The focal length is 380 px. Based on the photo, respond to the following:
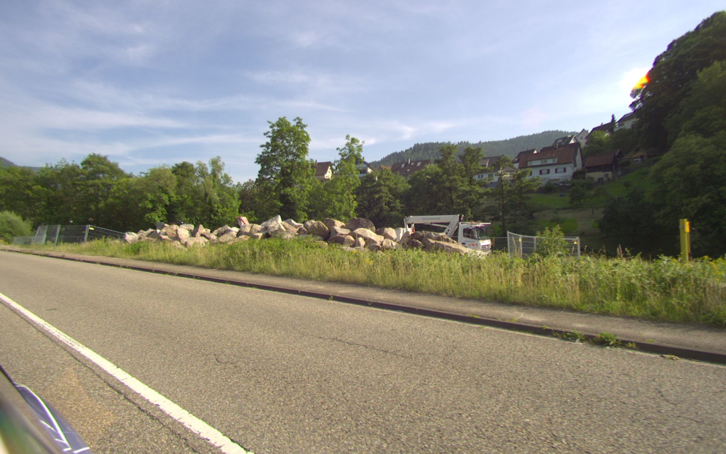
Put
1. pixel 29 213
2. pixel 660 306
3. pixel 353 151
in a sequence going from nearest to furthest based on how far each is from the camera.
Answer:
pixel 660 306 < pixel 353 151 < pixel 29 213

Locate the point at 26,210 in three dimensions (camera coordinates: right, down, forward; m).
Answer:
(-53.29, -2.53, 59.61)

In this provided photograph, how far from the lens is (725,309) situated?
5.32 meters

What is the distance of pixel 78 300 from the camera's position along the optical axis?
331 inches

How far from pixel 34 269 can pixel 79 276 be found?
15.7 ft

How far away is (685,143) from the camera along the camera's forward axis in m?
54.4

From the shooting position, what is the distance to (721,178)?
5832 cm

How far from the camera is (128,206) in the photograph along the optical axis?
51.8 meters

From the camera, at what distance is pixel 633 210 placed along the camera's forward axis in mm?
64433

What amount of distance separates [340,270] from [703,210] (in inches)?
2583

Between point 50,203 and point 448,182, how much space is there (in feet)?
216

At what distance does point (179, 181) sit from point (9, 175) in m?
40.1

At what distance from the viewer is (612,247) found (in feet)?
221

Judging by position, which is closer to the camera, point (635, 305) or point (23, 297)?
point (635, 305)

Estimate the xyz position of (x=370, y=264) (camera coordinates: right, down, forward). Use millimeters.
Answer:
(199, 963, 10135)

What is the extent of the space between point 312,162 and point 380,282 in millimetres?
35505

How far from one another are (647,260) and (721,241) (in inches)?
2512

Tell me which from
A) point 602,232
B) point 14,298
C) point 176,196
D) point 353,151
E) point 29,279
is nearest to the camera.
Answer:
point 14,298

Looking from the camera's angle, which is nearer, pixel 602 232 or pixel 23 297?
pixel 23 297

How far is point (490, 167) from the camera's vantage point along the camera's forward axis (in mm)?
75381

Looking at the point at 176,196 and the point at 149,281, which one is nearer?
the point at 149,281

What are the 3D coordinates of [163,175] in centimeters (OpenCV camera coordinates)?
(-2426, -613, 4613)

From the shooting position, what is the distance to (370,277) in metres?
9.19
